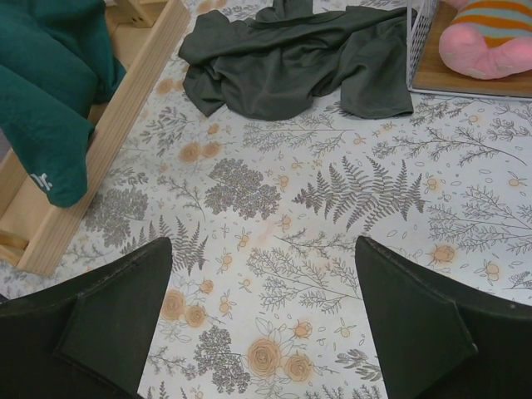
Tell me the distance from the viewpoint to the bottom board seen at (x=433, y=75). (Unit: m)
0.407 metres.

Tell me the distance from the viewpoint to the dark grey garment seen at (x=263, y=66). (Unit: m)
0.508 metres.

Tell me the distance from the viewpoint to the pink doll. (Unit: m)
0.333 metres.

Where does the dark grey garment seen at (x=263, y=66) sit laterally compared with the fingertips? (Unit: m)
Left: 0.006 metres.

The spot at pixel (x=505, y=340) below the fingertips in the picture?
Yep.

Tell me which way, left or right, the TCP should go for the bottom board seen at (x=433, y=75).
Right.

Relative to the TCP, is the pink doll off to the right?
Yep.

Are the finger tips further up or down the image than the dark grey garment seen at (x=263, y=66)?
Down.

